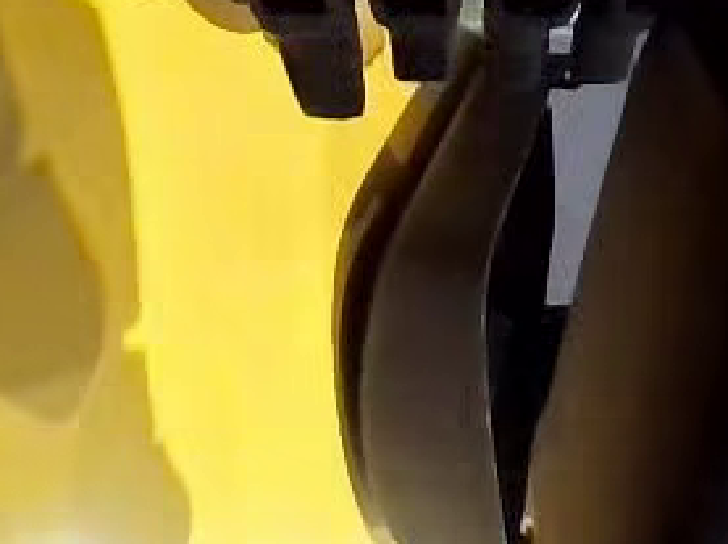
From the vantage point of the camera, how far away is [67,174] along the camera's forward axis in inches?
4.24

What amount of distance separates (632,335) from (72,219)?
80mm

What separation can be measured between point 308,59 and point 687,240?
91 mm

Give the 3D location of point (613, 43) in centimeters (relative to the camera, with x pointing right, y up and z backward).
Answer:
(4.0, 3.6, -12.0)

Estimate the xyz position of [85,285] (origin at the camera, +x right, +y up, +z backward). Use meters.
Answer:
(-0.037, -0.001, -0.112)

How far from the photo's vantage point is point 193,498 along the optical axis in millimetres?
145

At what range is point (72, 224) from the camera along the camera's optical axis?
10.9 cm

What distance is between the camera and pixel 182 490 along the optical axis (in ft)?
0.465

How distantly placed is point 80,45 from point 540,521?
3.28 inches

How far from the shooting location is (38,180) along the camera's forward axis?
0.340 feet

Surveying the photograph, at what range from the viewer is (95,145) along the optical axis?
0.112 metres

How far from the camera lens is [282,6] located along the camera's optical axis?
0.354 ft

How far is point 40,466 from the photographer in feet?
0.354

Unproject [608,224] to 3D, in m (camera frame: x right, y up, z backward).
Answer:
(0.019, 0.004, -0.060)

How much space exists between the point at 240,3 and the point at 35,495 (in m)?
0.086

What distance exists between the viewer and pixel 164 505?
137 mm
